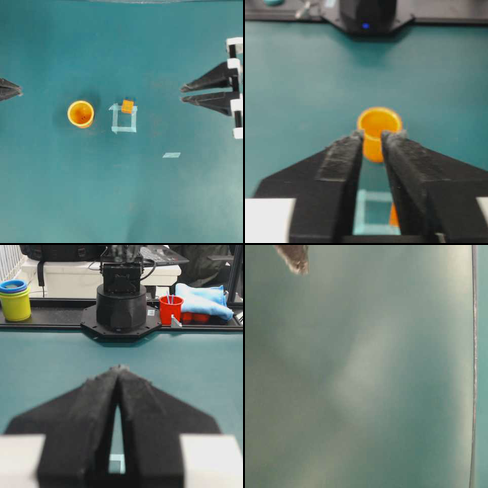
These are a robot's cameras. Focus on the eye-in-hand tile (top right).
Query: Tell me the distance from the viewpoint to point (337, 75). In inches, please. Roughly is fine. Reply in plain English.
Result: Along the camera's viewing axis, point (337, 75) is 24in out.
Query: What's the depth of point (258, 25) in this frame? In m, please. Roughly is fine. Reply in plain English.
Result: Measured from the camera, point (258, 25) is 0.71m away.
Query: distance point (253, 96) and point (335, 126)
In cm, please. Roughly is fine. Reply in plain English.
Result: The straight-line distance between point (253, 96) and point (335, 126) is 16cm.
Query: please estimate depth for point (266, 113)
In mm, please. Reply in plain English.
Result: Seen from the camera, point (266, 113) lies at a depth of 546mm.
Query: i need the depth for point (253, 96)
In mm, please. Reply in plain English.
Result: The camera sees point (253, 96) at a depth of 570mm.
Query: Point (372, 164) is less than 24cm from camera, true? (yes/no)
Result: no
